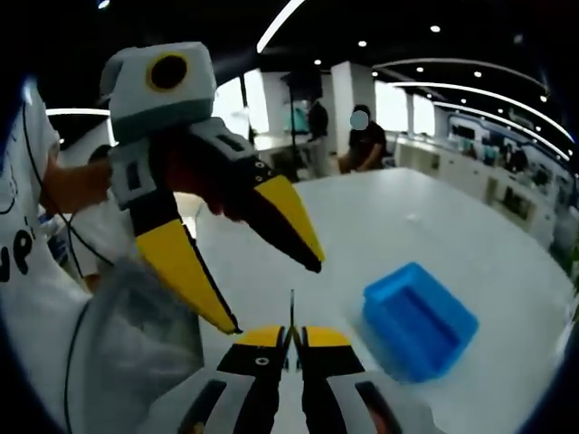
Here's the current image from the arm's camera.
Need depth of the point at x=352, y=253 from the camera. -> 39.6 cm
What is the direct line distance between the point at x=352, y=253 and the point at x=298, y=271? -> 12.4 cm
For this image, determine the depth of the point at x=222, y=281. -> 35.4 cm
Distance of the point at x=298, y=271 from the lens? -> 36.5 cm
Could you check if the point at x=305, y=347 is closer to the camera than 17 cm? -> yes
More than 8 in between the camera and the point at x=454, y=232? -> yes
